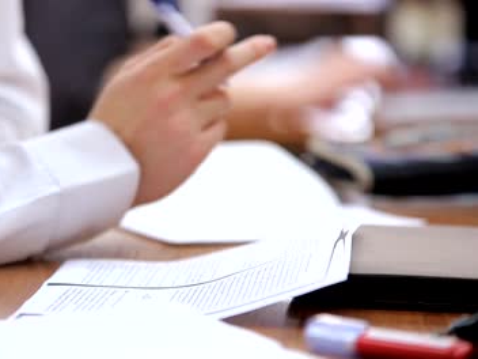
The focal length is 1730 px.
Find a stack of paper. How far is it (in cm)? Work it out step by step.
Location: (249, 201)
Endpoints: (124, 218), (423, 220)
Apparent size = sqrt((423 - 124)^2 + (220 - 218)^2) = 299 px
Physical size ≈ 27.4 cm
Depth = focal length * physical size / apparent size = 1730 * 27.4 / 299 = 158.5 cm
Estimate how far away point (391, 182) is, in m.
1.689
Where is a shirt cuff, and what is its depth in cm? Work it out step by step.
Location: (87, 178)
Endpoints: (82, 123), (94, 234)
Apparent size = sqrt((94 - 82)^2 + (234 - 123)^2) = 112 px
Physical size ≈ 9.1 cm
Depth = focal length * physical size / apparent size = 1730 * 9.1 / 112 = 140.6 cm
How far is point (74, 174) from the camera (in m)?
1.397
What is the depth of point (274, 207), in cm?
156.2
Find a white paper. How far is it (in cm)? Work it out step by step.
Location: (201, 276)
Endpoints: (16, 312), (348, 260)
Apparent size = sqrt((348 - 16)^2 + (312 - 260)^2) = 336 px
Physical size ≈ 24.6 cm
Depth = focal length * physical size / apparent size = 1730 * 24.6 / 336 = 126.7 cm
